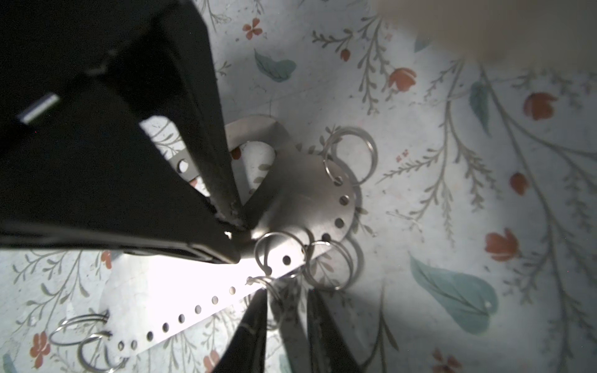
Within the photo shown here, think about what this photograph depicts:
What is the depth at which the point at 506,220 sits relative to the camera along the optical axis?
0.084 meters

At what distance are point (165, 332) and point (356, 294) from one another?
101mm

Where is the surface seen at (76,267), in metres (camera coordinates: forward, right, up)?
(0.133, -0.134, -0.051)

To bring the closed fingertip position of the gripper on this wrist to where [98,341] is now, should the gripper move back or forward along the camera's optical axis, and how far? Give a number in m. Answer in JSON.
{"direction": "forward", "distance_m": 0.027}

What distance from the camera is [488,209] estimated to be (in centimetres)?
8.5

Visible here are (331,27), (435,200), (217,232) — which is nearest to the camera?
(217,232)

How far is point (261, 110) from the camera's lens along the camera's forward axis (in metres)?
0.116

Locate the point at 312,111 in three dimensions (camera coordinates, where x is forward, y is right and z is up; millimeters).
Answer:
(109, 13, 34)

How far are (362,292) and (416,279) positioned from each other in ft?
0.076

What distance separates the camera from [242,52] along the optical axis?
0.124 metres

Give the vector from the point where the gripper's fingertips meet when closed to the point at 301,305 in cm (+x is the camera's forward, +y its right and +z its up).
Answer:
(0.4, 0.8, -0.4)

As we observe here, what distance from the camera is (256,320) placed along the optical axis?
0.073 metres

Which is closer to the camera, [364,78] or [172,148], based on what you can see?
[364,78]

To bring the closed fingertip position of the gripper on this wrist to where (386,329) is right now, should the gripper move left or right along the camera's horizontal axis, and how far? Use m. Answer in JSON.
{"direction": "right", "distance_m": 0.043}

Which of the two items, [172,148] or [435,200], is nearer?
[435,200]

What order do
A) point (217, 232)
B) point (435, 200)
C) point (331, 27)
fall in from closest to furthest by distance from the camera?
point (217, 232) < point (435, 200) < point (331, 27)

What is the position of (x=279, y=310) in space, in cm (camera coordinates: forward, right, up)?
(10.0, -0.4, -5.8)

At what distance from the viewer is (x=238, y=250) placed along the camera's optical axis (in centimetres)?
10.7

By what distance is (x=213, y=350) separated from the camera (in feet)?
0.344

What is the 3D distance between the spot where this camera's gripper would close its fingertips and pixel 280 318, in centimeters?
1.2

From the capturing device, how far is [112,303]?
12.2cm

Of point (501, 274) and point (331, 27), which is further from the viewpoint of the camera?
point (331, 27)

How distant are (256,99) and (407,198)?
0.090 metres

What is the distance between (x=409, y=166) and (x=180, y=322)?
0.135m

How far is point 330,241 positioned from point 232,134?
0.075 metres

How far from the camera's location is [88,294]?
0.419 feet

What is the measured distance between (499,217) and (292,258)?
8.7 cm
